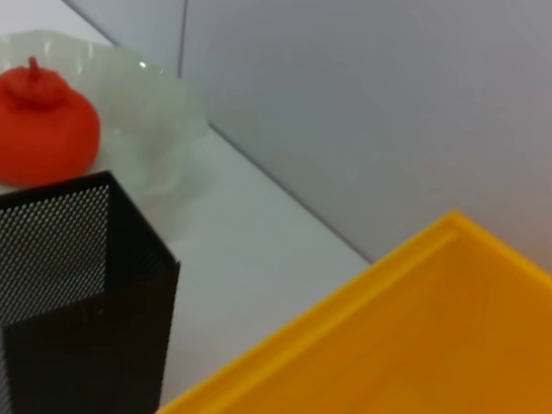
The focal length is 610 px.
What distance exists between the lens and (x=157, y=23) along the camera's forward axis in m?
0.564

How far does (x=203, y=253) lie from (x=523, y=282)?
0.218 meters

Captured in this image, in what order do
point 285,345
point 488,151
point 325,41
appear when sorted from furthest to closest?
point 325,41
point 488,151
point 285,345

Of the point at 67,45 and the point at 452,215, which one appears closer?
the point at 452,215

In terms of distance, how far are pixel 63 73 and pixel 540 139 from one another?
36.1cm

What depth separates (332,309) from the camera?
0.250 meters

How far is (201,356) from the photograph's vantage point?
362mm

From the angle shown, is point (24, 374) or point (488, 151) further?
point (488, 151)

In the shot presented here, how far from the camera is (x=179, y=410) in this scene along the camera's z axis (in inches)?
7.86

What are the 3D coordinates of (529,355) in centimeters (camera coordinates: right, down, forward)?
(12.3, 7.2, 29.8)

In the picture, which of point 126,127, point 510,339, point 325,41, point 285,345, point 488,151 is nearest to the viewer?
point 285,345

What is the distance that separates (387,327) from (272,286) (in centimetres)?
13.1

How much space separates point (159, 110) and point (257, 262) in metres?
0.149

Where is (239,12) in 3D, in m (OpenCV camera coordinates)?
(-0.028, -0.149, 0.474)

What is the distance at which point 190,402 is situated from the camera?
0.664ft

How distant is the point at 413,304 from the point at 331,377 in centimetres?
6.1

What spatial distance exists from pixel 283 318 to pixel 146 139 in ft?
0.615

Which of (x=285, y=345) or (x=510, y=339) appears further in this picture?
(x=510, y=339)

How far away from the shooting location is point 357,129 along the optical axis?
423 millimetres

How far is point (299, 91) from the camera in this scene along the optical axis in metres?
0.453

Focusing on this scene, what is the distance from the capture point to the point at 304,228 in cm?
46.9

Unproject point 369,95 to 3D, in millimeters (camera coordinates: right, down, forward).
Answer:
(62, -74, 405)

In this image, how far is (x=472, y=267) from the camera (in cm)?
30.6
